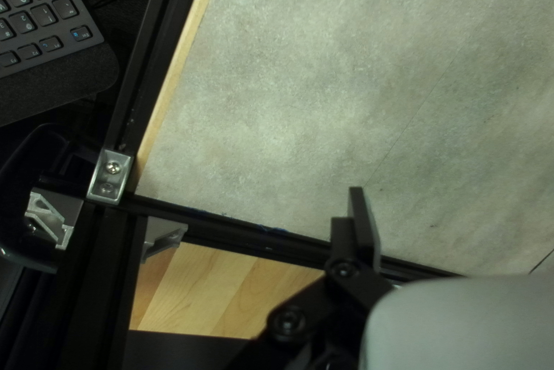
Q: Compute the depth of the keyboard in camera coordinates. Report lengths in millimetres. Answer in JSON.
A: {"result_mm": 331}
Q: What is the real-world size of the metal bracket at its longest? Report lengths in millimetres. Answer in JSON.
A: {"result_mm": 34}
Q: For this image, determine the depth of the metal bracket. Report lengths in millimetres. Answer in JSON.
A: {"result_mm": 248}
